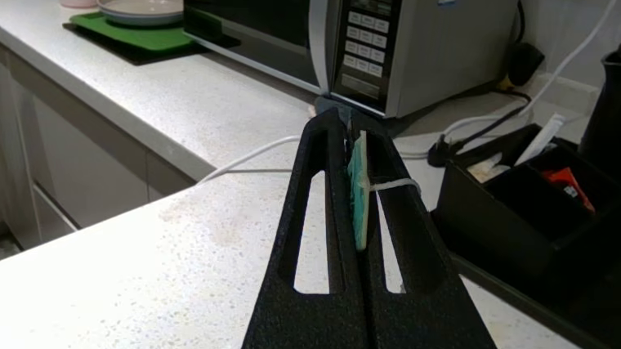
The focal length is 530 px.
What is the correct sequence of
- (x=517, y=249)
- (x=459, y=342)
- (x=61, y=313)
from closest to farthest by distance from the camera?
1. (x=459, y=342)
2. (x=61, y=313)
3. (x=517, y=249)

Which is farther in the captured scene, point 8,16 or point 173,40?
point 8,16

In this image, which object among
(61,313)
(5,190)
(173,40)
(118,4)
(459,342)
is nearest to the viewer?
(459,342)

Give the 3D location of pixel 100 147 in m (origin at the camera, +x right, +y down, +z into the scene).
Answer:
(-0.371, -0.047, 0.931)

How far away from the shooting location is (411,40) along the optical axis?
68.4 cm

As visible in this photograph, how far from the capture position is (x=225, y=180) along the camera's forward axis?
61.5cm

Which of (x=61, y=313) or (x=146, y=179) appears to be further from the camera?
(x=146, y=179)

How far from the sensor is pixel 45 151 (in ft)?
3.844

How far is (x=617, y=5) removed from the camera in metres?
0.802

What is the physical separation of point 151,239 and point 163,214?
44 mm

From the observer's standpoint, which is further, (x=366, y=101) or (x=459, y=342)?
(x=366, y=101)

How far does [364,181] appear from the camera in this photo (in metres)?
0.106

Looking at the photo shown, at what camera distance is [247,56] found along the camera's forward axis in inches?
34.57

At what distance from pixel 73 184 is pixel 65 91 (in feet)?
0.733

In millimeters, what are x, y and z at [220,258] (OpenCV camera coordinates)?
(-84, 78, 496)

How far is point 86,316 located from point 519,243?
365 millimetres

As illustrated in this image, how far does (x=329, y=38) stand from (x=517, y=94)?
38.4cm

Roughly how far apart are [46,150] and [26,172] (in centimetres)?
21.1

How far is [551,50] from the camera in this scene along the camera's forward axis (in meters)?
0.894

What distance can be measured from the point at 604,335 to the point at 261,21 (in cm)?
62.3

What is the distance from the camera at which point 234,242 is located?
51.7 centimetres

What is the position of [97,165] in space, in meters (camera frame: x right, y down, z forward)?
(-0.393, -0.016, 0.970)

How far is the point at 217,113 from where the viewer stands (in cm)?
77.3
